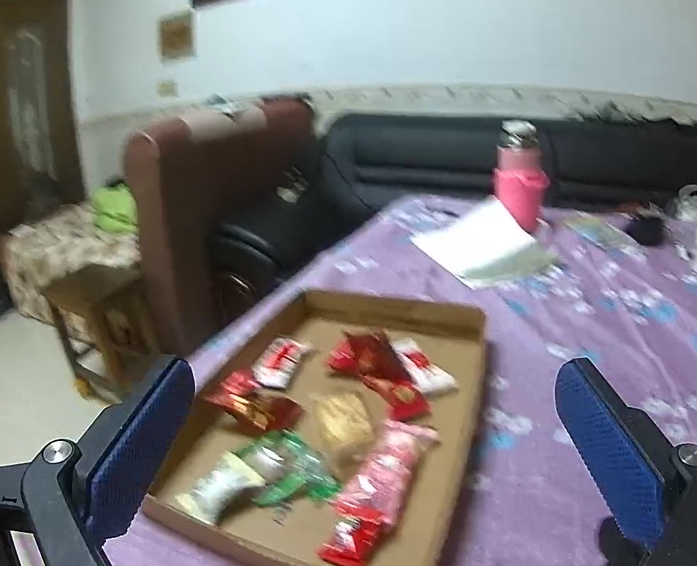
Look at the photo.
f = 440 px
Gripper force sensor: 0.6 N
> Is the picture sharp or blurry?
Somewhat blurry
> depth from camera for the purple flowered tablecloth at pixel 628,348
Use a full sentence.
The z-distance from the camera to the purple flowered tablecloth at pixel 628,348 is 38.7 centimetres.
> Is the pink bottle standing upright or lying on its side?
Standing upright
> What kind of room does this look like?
It looks like a living room in a home, with a black sofa along the wall.
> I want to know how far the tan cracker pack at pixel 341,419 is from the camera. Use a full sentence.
Along the camera's viewing axis, the tan cracker pack at pixel 341,419 is 31.9 centimetres out.
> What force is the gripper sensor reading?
0.6 N
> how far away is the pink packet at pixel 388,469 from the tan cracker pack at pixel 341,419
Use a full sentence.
The vector from the tan cracker pack at pixel 341,419 to the pink packet at pixel 388,469 has a length of 5.9 centimetres.
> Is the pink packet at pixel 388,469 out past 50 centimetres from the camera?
No
